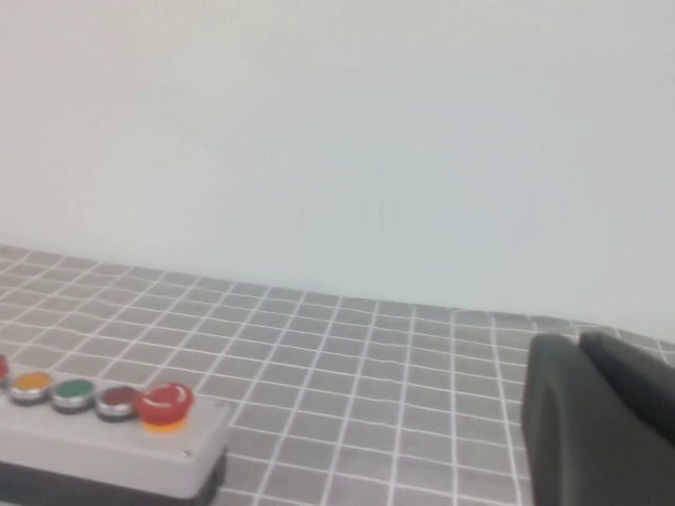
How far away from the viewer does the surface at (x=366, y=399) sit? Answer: 59.7 cm.
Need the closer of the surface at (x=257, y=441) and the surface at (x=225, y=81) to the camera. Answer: The surface at (x=257, y=441).
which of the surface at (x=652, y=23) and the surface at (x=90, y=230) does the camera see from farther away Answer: The surface at (x=90, y=230).
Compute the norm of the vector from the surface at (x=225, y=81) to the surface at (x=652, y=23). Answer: 46.1 cm.
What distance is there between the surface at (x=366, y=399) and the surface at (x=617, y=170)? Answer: 38.3 cm.
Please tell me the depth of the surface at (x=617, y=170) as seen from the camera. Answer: 71.1 cm.
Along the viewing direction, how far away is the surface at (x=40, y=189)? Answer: 83.7 cm.
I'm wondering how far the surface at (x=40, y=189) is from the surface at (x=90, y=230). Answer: 8.1 cm.
